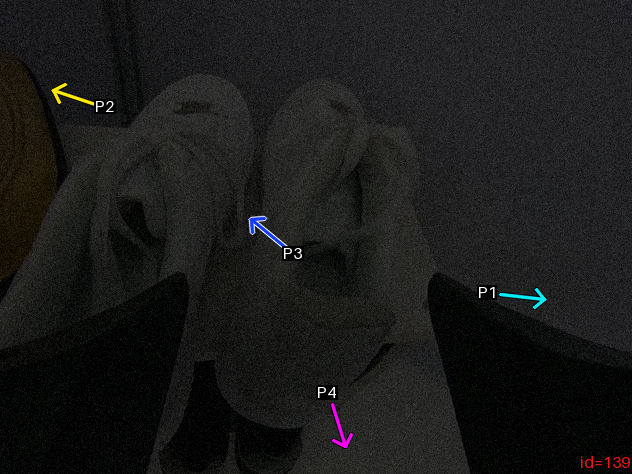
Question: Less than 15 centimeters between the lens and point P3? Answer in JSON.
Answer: {"value": false}

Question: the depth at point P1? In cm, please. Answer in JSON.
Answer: {"value_cm": 44.5}

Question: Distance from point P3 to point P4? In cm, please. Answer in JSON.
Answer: {"value_cm": 40.3}

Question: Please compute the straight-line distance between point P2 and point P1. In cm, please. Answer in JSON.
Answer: {"value_cm": 64.0}

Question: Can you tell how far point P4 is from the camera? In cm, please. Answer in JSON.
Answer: {"value_cm": 54.1}

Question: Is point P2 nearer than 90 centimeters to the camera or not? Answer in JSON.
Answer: {"value": true}

